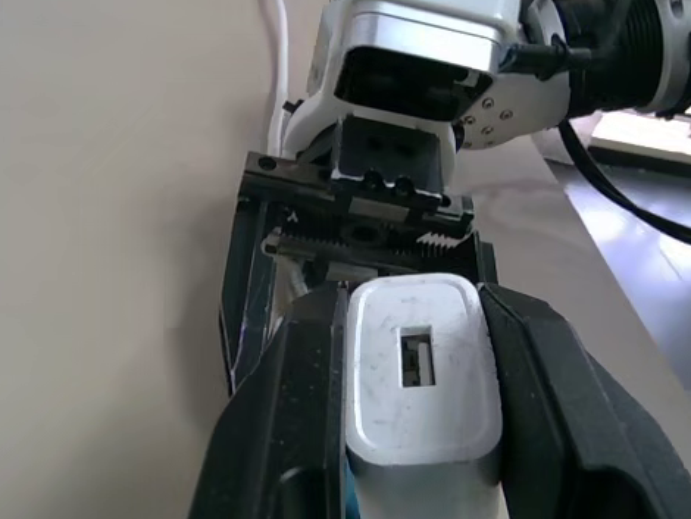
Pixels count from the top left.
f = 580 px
please estimate depth for the white charger at <419, 413>
a) 31.6 cm
b) 15.6 cm
c) 7.7 cm
d) 64.0 cm
=> c
please estimate depth for the spot at pixel <430, 177>
a) 16.7 cm
b) 7.6 cm
c) 80.2 cm
d) 36.6 cm
=> a
please estimate depth for the spot at pixel <562, 410>
a) 4.2 cm
b) 6.4 cm
c) 9.7 cm
d) 2.8 cm
=> b
please estimate depth for the spot at pixel <228, 366>
a) 3.4 cm
b) 7.1 cm
c) 14.8 cm
=> c
please estimate depth for the spot at pixel <266, 25>
a) 161.0 cm
b) 40.0 cm
c) 63.6 cm
d) 101.2 cm
=> b
